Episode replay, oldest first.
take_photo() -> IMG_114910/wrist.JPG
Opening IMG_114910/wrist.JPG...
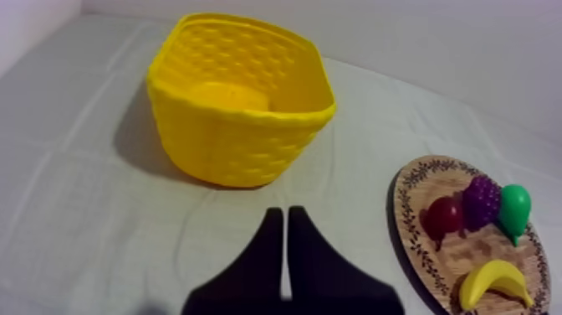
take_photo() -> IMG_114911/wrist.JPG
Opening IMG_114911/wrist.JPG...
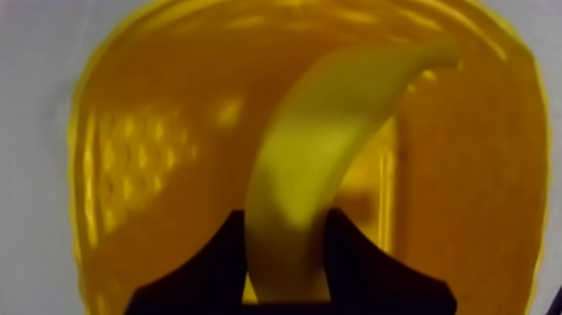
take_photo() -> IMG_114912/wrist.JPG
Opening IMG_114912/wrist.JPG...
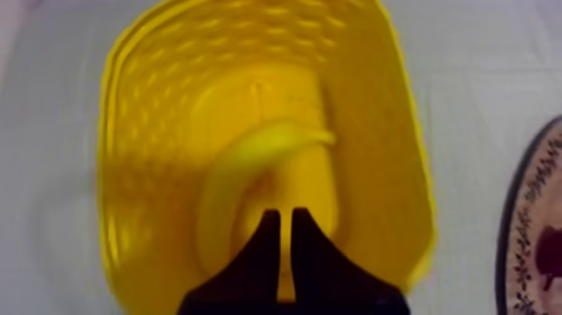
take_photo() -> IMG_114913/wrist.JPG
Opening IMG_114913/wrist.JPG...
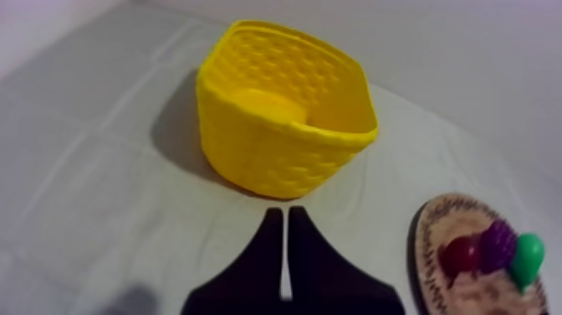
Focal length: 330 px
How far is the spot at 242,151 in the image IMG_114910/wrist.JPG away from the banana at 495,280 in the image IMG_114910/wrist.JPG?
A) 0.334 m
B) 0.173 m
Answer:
A
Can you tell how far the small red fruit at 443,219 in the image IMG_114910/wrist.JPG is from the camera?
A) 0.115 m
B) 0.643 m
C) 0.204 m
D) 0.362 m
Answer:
D
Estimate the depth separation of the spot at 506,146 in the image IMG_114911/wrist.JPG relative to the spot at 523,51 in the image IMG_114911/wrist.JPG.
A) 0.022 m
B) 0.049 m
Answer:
A
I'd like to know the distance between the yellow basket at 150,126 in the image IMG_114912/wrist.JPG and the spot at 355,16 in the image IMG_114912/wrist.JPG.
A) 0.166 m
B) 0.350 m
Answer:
A
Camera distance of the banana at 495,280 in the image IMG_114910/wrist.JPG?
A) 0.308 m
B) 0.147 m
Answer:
A
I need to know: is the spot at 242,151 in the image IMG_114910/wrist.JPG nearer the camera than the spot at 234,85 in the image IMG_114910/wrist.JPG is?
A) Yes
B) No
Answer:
A
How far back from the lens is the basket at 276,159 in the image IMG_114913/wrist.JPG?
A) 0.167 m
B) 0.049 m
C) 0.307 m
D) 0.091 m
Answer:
C
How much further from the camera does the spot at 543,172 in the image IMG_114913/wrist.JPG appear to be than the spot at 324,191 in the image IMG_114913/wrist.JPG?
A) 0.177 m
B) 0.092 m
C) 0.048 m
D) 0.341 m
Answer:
D
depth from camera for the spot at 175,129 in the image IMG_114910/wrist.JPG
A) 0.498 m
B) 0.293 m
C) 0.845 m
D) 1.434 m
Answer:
B
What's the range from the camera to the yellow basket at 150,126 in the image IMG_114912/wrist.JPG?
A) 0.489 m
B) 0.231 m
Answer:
B
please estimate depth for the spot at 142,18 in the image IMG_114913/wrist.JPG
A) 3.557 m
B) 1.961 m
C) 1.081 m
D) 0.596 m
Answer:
D
